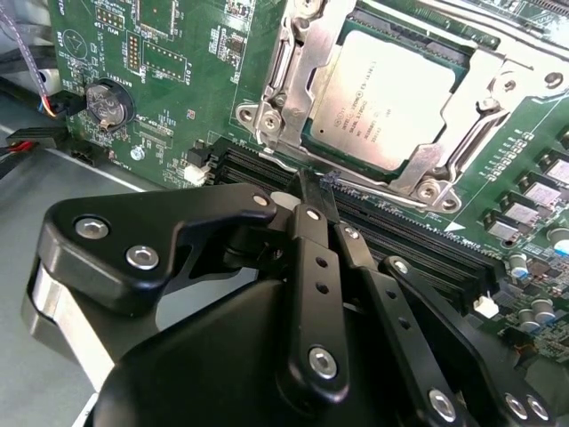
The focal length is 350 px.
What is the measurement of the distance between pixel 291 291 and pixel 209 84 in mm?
104

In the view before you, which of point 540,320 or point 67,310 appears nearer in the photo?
point 67,310

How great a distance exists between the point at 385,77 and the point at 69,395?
0.500 ft

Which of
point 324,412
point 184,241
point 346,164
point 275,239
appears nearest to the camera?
point 324,412

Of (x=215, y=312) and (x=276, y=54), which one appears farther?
(x=276, y=54)

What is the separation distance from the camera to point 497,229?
0.141 metres

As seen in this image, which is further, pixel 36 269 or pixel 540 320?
pixel 540 320

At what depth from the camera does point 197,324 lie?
0.068m

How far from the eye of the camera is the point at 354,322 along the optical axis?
8.8 centimetres

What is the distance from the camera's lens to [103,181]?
7.47 inches

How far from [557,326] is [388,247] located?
95 mm

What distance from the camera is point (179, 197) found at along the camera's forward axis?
3.69 inches

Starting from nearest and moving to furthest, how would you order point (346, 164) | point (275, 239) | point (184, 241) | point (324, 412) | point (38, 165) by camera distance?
point (324, 412) < point (184, 241) < point (275, 239) < point (346, 164) < point (38, 165)

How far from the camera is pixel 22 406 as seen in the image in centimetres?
11.3

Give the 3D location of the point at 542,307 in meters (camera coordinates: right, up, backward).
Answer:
(0.120, -0.044, -0.161)

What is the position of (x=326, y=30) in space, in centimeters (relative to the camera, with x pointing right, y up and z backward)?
(1.4, 6.0, -11.6)

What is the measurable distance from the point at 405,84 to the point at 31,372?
0.530 feet

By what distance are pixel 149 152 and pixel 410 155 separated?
0.420ft

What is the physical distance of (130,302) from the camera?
0.067 m

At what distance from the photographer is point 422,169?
136mm

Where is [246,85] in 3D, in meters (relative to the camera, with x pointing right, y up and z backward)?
(-0.015, 0.051, -0.143)

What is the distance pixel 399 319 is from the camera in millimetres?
86

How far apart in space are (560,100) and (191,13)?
132 millimetres
